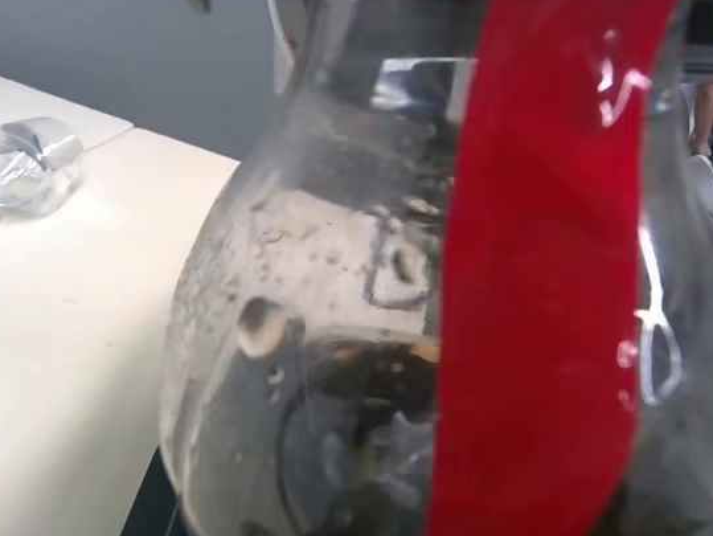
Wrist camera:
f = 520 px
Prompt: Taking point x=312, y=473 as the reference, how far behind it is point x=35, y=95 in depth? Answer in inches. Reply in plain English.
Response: That's about 21 inches.

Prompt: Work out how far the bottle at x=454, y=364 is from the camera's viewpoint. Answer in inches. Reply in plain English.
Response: The camera is 3 inches from the bottle at x=454, y=364.

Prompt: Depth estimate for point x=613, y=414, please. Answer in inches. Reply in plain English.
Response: It's 3 inches away.

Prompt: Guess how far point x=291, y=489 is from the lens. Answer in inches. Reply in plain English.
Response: 3 inches, roughly.

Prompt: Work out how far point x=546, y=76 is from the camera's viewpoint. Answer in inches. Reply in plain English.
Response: 4 inches.

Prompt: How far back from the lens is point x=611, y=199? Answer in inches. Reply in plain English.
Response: 3 inches, roughly.

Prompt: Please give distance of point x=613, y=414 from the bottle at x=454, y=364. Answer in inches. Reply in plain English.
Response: Approximately 1 inch.

